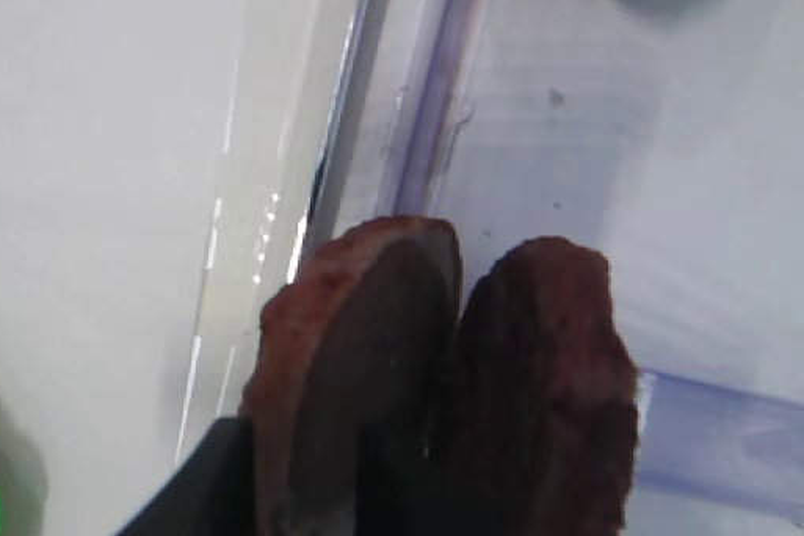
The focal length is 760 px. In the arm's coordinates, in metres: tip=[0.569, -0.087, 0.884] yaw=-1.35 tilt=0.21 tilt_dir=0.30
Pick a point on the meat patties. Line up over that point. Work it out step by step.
Meat patties: pixel (353, 400)
Spot straight below the gripper: (305, 448)
Error right in the image ≈ 0.009 m
Error up in the image ≈ 0.005 m
Image right, in the arm's axes = (cos(yaw), sin(yaw)) = (cos(-1.35), sin(-1.35)) = (0.219, -0.976)
Image up, in the arm's axes = (-sin(yaw), cos(yaw)) = (0.976, 0.219)
Move = error right · image right + error up · image up = 0.009 · (0.219, -0.976) + 0.005 · (0.976, 0.219) = (0.007, -0.008) m
Target = tip + move = (0.569, -0.087) + (0.007, -0.008) = (0.576, -0.095) m
Length of the move = √(0.007² + (-0.008)²) = 0.011 m
Already lined up (within 0.02 m)? 0.011 < 0.02, so yes
